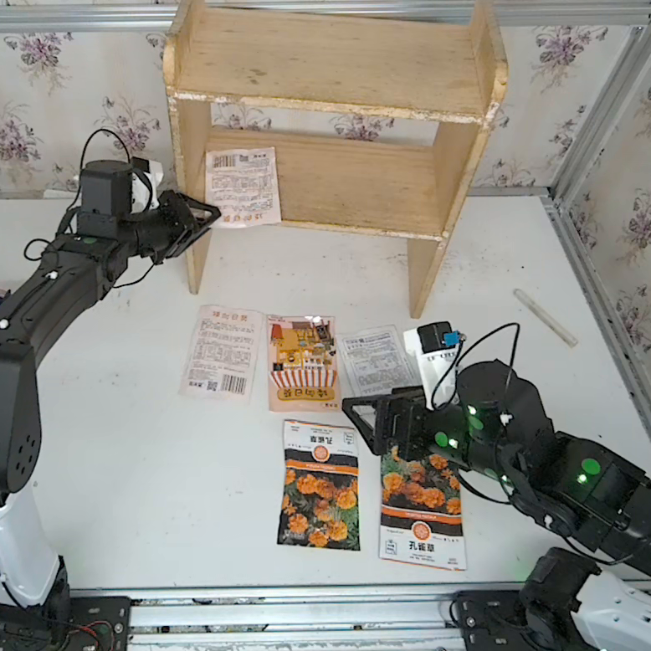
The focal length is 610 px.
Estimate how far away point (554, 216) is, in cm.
123.4
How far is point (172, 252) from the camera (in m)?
0.839
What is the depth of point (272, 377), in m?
0.973
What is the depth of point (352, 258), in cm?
113.5
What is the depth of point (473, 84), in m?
0.757
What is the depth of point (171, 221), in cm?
81.3
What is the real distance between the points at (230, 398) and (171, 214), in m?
0.319
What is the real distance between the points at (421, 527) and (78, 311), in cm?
54.7
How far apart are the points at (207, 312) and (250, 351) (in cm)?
10.6
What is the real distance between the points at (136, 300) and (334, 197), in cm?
39.1
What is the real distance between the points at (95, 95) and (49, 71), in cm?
8.6
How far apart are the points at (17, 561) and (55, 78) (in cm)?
78.1
